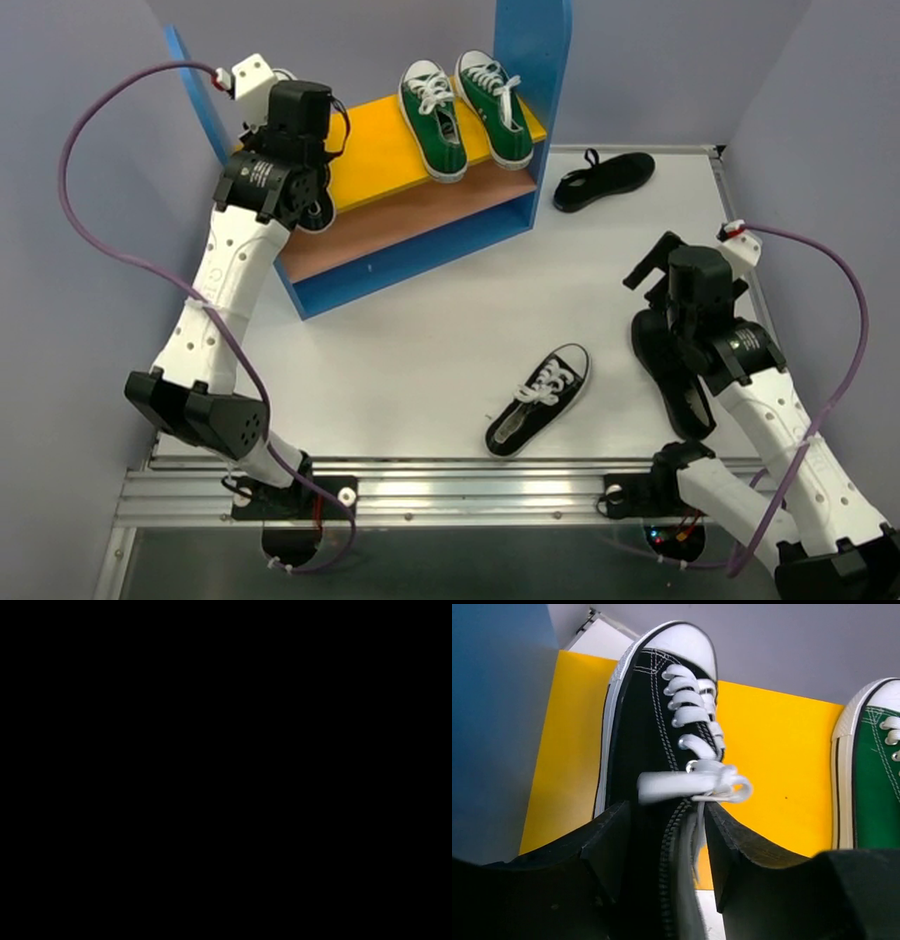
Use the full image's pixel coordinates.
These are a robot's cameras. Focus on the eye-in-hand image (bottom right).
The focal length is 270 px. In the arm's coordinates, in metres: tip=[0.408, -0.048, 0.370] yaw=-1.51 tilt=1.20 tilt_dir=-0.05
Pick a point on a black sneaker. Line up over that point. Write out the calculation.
Black sneaker: pixel (655, 709)
Where the gripper would land: (667, 805)
Offset right in the image: about -0.005 m
Offset up in the image: about 0.063 m
Image right, in the arm's axes = (cos(yaw), sin(yaw)) = (cos(-1.51), sin(-1.51)) = (0.061, -0.998)
Image up, in the arm's axes = (-sin(yaw), cos(yaw)) = (0.998, 0.061)
Move = offset right * image right + offset up * image up = -0.005 * (0.061, -0.998) + 0.063 * (0.998, 0.061) = (0.063, 0.009) m
New position = tip + move = (0.408, -0.048) + (0.063, 0.009) = (0.471, -0.039) m
Length of the move = sqrt(0.063^2 + 0.009^2) = 0.064 m
Lined up to begin with (within 0.02 m)? 0.064 >= 0.02, so no
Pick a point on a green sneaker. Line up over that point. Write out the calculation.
Green sneaker: pixel (875, 780)
Where the gripper would land: (667, 805)
Offset right in the image: about 0.201 m
Offset up in the image: about 0.038 m
Image right, in the arm's axes = (cos(yaw), sin(yaw)) = (cos(-1.51), sin(-1.51)) = (0.061, -0.998)
Image up, in the arm's axes = (-sin(yaw), cos(yaw)) = (0.998, 0.061)
Move = offset right * image right + offset up * image up = 0.201 * (0.061, -0.998) + 0.038 * (0.998, 0.061) = (0.050, -0.198) m
New position = tip + move = (0.408, -0.048) + (0.050, -0.198) = (0.458, -0.246) m
Length of the move = sqrt(0.050^2 + (-0.198)^2) = 0.204 m
Lined up to begin with (within 0.02 m)? 0.204 >= 0.02, so no
